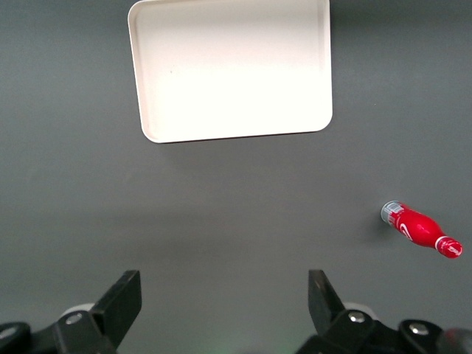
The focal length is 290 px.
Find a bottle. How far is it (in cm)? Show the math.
Pixel: (420, 228)
Opposite edges: (415, 243), (429, 217)
Apparent span = √((429 − 415)² + (243 − 217)²) = 30 px
True span ≈ 5.1 cm
Depth = focal length × true span ÷ apparent span = 290 × 5.1 ÷ 30 = 49.3 cm
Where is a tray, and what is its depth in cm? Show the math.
Pixel: (226, 68)
Opposite edges: (135, 71), (330, 66)
Apparent span = √((330 − 135)² + (71 − 66)²) = 195 px
True span ≈ 37.5 cm
Depth = focal length × true span ÷ apparent span = 290 × 37.5 ÷ 195 = 55.8 cm
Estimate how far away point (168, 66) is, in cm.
54.3
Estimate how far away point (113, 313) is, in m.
0.111
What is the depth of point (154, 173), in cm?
58.3
